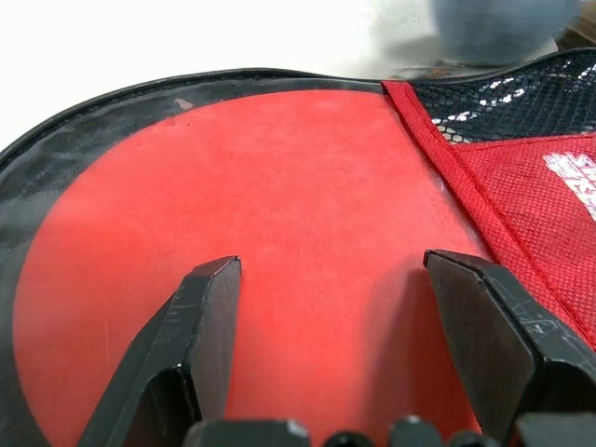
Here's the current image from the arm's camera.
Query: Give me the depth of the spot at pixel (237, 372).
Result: Approximately 3.7 in
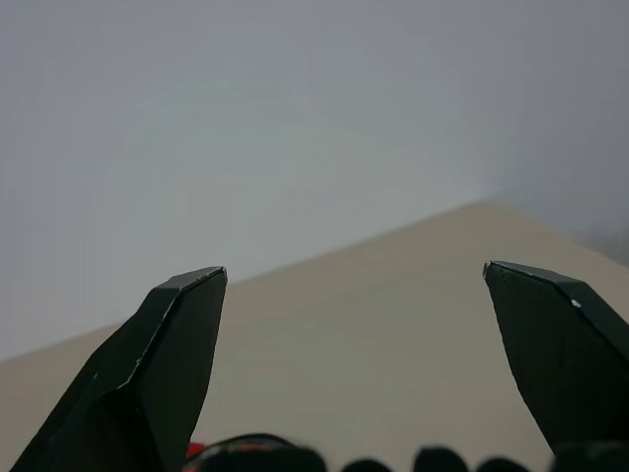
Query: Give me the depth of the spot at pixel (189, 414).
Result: Approximately 3.0 in
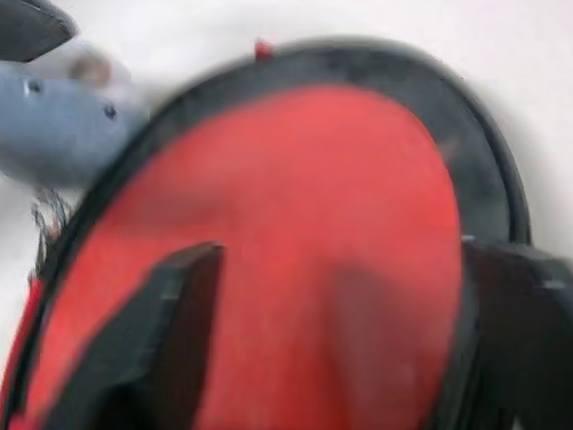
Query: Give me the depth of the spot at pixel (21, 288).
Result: Approximately 9.7 in
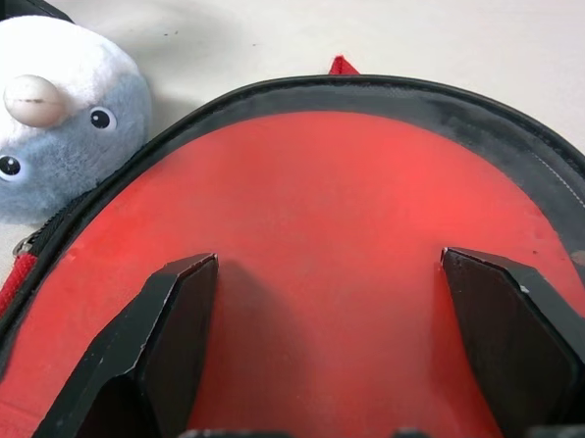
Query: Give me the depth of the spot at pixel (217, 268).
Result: Approximately 4.3 in
